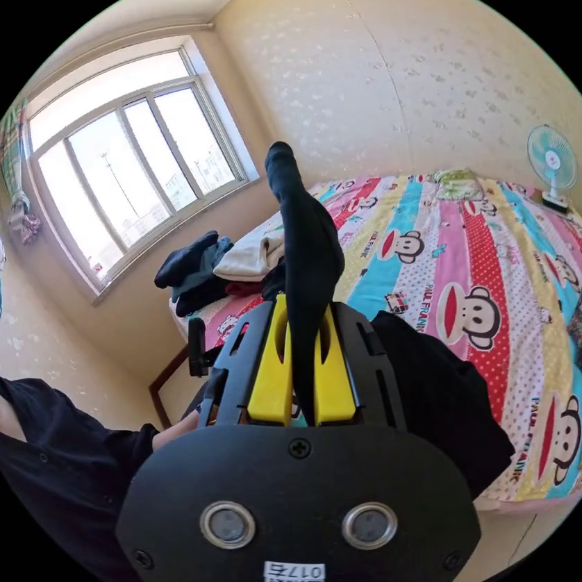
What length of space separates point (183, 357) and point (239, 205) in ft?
5.253

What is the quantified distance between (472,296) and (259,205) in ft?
6.467

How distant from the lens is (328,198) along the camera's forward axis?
134.5 centimetres

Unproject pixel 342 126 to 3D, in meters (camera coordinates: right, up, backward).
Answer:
(0.417, 1.405, -1.293)

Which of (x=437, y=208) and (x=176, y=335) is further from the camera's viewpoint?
(x=176, y=335)

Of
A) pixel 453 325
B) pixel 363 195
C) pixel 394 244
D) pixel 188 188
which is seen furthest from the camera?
pixel 188 188

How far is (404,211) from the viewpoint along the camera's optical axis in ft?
2.823

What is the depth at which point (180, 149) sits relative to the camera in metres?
1.459

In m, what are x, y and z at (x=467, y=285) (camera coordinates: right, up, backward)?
(0.512, 0.022, -0.428)

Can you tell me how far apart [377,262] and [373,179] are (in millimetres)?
1169

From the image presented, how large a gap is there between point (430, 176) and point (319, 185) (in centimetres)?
102.4

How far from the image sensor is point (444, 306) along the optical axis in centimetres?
42.2

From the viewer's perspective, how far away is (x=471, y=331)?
1.102 ft

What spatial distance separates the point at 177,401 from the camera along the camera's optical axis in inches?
53.55

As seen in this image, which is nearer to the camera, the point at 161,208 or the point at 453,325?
the point at 453,325

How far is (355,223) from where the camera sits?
917 mm

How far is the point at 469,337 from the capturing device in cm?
33.0

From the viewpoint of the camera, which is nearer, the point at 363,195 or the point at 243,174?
the point at 363,195

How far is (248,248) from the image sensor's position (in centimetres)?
78.9

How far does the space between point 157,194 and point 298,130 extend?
1457 millimetres

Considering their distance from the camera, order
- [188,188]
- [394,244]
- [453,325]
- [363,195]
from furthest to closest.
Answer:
[188,188] → [363,195] → [394,244] → [453,325]

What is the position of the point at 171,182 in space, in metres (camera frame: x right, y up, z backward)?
(-1.132, 1.031, -1.489)

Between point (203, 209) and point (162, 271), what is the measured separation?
0.982m
